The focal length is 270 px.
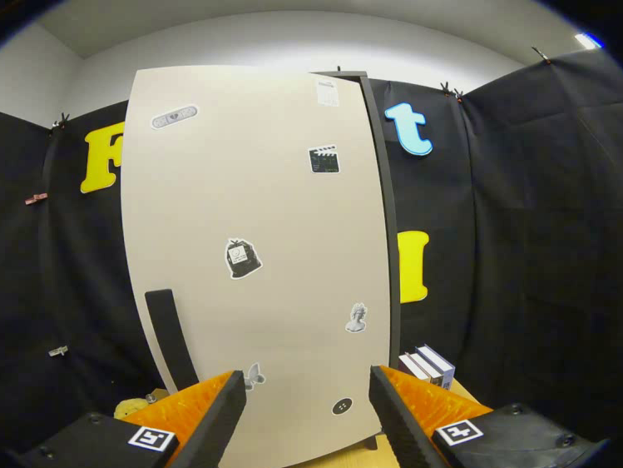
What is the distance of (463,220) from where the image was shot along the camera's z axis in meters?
0.930

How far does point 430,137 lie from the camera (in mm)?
923

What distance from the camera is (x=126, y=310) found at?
29.03 inches

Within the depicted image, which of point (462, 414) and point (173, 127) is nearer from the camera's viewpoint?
point (462, 414)

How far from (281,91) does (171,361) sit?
0.379 m

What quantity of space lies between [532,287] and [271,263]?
0.905 metres

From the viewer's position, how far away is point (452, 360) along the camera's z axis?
93.0 cm

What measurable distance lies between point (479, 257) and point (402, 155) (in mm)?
535

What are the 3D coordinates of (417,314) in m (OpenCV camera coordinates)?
(0.393, 0.331, 0.911)

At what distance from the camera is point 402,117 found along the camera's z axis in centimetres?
91.0

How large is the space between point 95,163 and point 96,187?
11.0 centimetres

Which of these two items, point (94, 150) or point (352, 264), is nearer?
point (352, 264)

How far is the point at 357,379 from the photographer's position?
34.2 cm

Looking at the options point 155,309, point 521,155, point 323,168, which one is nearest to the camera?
point 155,309

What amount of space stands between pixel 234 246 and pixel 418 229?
2.581 ft

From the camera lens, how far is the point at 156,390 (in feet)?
2.337

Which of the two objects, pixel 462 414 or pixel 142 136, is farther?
pixel 142 136

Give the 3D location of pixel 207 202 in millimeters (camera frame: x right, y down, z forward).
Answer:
(-104, -38, 260)

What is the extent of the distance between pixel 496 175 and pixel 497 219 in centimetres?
19.0

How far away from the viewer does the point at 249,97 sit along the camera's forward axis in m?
0.282

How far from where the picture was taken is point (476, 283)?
92.2cm

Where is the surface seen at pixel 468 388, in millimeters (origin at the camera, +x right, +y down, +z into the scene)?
(706, 753, 863)

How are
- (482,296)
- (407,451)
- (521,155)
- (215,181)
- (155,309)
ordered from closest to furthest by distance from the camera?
(407,451) → (155,309) → (215,181) → (521,155) → (482,296)
